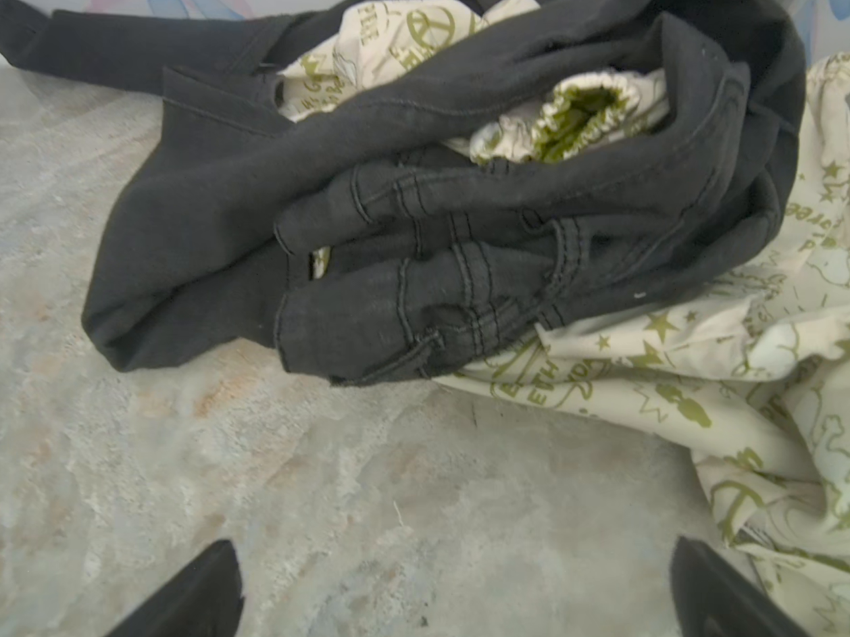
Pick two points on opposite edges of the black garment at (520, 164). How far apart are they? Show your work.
Actual size ≈ 38.0 cm
Opposite edges: (124, 190), (796, 147)
Size in the image = sqrt((796 - 124)^2 + (190 - 147)^2) = 673 px
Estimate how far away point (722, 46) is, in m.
0.219
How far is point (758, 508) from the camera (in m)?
0.183
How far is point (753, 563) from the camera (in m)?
0.218
